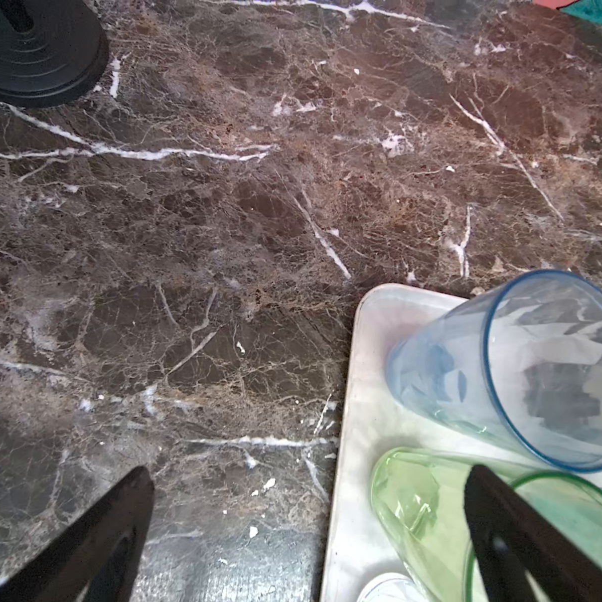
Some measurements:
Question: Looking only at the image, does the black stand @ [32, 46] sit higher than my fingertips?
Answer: yes

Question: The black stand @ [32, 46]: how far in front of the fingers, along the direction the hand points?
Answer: 0.272 m

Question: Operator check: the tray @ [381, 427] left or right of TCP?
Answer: right

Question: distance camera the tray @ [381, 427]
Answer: 0.267 m

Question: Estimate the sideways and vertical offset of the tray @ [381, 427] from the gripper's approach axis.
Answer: 0.058 m to the right, then 0.122 m down

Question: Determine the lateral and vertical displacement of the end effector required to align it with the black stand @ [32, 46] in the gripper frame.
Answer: 0.226 m to the left, then 0.131 m up

